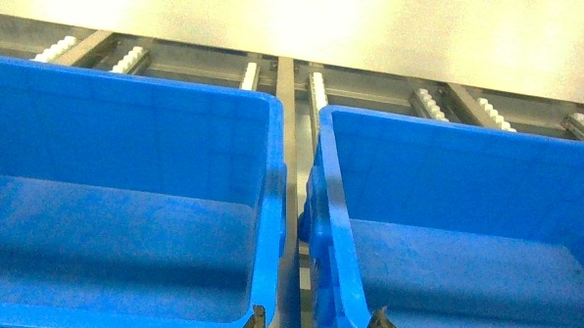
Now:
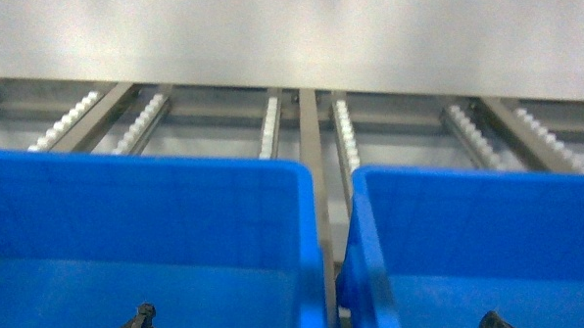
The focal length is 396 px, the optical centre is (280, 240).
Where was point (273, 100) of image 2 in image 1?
[253, 65]
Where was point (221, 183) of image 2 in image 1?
[198, 108]
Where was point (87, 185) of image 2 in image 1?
[66, 98]
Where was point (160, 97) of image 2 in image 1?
[139, 49]
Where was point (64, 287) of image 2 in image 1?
[34, 202]
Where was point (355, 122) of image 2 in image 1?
[329, 94]
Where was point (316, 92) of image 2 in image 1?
[294, 61]
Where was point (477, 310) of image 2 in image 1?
[424, 253]
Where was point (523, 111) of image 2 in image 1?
[485, 100]
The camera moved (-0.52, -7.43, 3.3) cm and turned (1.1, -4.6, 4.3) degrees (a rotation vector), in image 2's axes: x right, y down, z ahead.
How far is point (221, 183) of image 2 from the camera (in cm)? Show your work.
In image 1: (198, 108)
Lens distortion: small
With the camera's turn undone = (198, 108) rotated by (-1.1, 4.6, -4.3) degrees = (222, 123)
Disparity in y = 123 - 183 = -60 px
Pixels from centre = 123 - 240 = -117 px
Depth = (focal length * move down - pixels from centre * move ahead) / disparity = (396 * (-7.43) - (-117) * 3.3) / (-60) = (-2942.28 - (-386.1)) / (-60) = -2556.18 / (-60) = 42.6 cm
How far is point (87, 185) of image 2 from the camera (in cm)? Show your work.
In image 1: (66, 98)
Lens distortion: small
With the camera's turn undone = (66, 98) rotated by (-1.1, 4.6, -4.3) degrees = (97, 126)
Disparity in y = 126 - 185 = -59 px
Pixels from centre = 126 - 240 = -114 px
Depth = (focal length * move down - pixels from centre * move ahead) / disparity = (396 * (-7.43) - (-114) * 3.3) / (-59) = (-2942.28 - (-376.2)) / (-59) = -2566.08 / (-59) = 43.5 cm
